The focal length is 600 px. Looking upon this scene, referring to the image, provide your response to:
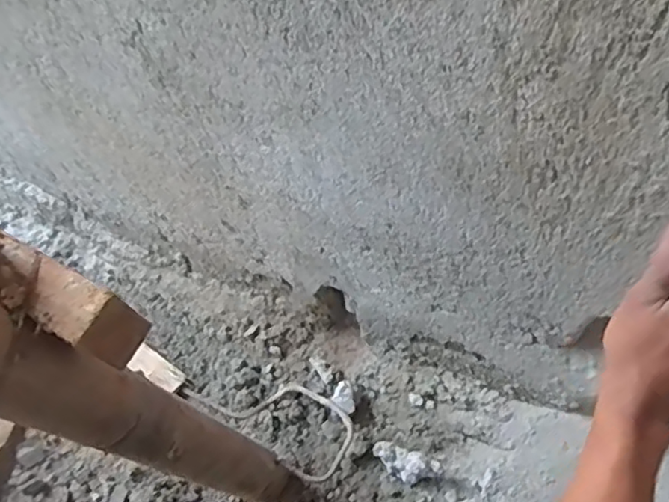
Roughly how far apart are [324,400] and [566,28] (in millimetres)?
561

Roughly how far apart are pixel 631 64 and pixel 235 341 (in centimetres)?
65.8

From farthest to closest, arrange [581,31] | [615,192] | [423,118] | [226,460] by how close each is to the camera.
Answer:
[226,460] → [423,118] → [615,192] → [581,31]

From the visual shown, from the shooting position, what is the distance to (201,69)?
61.9 centimetres

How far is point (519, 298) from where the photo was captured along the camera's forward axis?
1.980 ft

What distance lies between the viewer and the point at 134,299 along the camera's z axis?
100.5 centimetres

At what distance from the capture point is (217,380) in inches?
35.03

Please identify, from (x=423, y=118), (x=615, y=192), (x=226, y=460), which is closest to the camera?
(x=615, y=192)

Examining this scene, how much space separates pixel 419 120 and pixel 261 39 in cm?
16.0

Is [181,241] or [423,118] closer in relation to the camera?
[423,118]

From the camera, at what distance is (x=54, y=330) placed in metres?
0.355

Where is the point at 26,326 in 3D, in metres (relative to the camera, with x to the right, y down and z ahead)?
(-0.185, 0.046, 0.358)

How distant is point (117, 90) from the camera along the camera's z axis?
2.344 feet

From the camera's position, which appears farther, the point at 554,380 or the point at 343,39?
the point at 554,380

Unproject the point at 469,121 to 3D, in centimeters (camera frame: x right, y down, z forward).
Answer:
(10.9, -10.3, 49.1)

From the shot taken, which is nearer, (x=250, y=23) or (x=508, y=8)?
(x=508, y=8)

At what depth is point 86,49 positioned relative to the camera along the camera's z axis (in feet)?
2.269

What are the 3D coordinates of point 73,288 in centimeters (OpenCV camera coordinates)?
(-15.9, 2.3, 36.6)

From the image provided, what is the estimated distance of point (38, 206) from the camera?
105.2 centimetres

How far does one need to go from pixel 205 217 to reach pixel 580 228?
49.1cm

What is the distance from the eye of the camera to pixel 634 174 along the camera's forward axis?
1.463 feet

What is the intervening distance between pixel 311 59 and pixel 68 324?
31.0cm

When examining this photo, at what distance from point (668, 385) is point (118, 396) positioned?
1.292 feet
